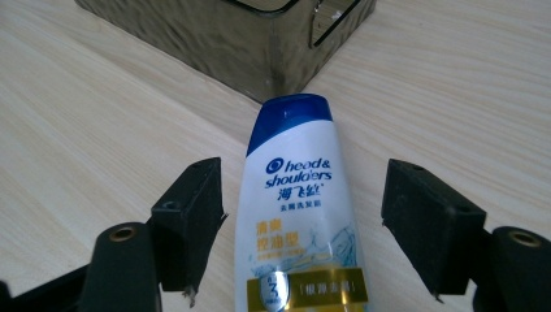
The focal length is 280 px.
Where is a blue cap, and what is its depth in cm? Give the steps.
Pixel: (293, 109)
Edge pixels: (253, 129), (325, 99)
Span in the image = √((325 − 253)² + (129 − 99)²) = 78 px
Actual span ≈ 4.6 cm
Distance = focal length × actual span ÷ span in the image = 280 × 4.6 ÷ 78 = 16.5 cm
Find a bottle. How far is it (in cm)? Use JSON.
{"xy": [299, 261], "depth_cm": 11.8}
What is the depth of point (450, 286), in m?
0.071
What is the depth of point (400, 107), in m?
0.198
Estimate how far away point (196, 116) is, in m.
0.205
